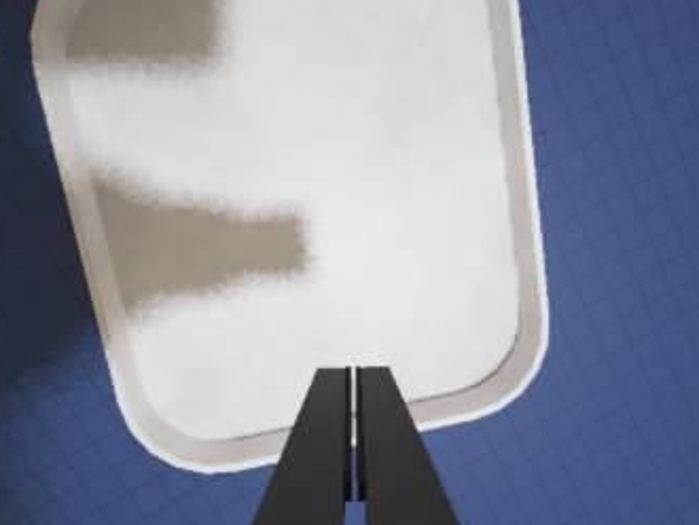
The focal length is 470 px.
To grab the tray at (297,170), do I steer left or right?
left
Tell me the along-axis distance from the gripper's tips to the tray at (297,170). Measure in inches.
approx. 4.0 inches
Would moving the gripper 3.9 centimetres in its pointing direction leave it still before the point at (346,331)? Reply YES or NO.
YES
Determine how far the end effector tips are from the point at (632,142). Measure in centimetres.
approx. 18.9 centimetres
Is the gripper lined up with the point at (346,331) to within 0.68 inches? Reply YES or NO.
NO
